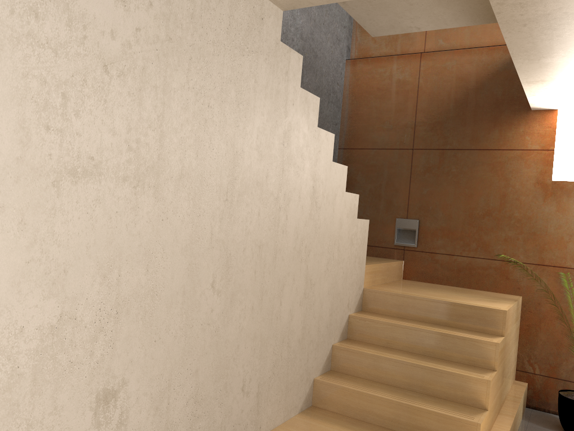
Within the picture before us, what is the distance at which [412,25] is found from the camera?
3.46 meters

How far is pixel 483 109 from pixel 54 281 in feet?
13.1

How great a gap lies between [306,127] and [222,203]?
0.89 metres

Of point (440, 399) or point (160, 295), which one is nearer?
point (160, 295)

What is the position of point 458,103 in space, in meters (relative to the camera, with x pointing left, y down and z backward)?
(-1.58, -1.03, -4.62)

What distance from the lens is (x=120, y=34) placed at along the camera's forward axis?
69.7 inches

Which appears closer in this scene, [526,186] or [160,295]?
[160,295]

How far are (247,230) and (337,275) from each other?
1179 millimetres

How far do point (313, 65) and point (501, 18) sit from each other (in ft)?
7.57

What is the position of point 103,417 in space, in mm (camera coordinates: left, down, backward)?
(671, 739, -1832)

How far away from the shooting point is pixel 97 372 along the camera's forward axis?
179 cm

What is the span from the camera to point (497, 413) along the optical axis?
3.39 meters

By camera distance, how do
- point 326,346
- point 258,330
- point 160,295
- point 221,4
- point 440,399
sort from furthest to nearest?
point 326,346 > point 440,399 > point 258,330 > point 221,4 > point 160,295

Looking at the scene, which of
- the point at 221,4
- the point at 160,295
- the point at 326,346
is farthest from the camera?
the point at 326,346

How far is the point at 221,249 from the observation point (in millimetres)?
2353

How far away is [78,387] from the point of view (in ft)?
5.66

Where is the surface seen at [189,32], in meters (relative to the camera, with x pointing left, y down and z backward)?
(0.40, -0.76, -2.07)

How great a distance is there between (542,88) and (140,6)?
3008mm

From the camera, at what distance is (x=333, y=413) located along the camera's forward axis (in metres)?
3.20

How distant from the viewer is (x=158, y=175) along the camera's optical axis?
1.98 metres

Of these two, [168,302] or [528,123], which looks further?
[528,123]

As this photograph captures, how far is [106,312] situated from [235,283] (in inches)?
30.6

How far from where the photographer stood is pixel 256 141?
8.33 ft
